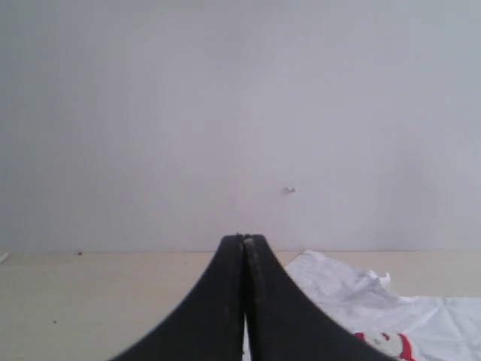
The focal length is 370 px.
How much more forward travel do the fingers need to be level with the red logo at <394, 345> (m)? 0.253 m
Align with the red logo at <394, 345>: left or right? right
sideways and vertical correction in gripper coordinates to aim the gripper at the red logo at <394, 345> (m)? right: 0.191 m and down: 0.299 m
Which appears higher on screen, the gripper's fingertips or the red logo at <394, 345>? the gripper's fingertips
